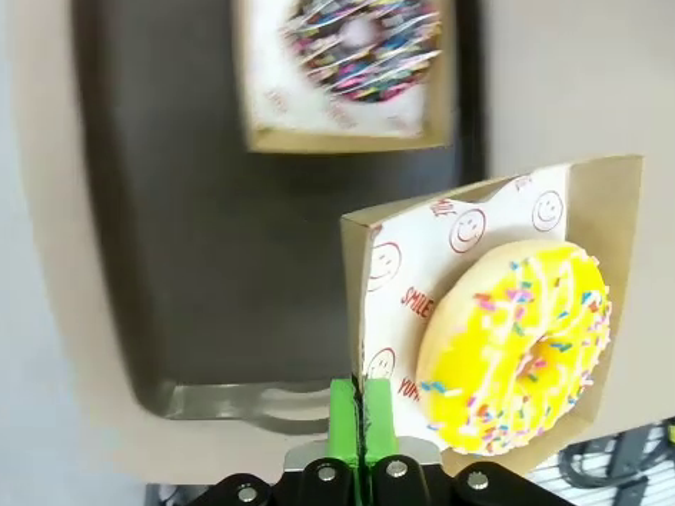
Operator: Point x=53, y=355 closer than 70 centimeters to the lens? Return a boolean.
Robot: true
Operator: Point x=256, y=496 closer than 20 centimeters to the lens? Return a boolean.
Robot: true
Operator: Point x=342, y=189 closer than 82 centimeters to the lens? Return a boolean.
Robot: true
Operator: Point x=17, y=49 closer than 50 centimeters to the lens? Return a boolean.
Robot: true
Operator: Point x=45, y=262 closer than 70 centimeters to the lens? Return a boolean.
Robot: true
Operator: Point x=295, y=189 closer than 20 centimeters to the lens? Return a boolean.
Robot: false
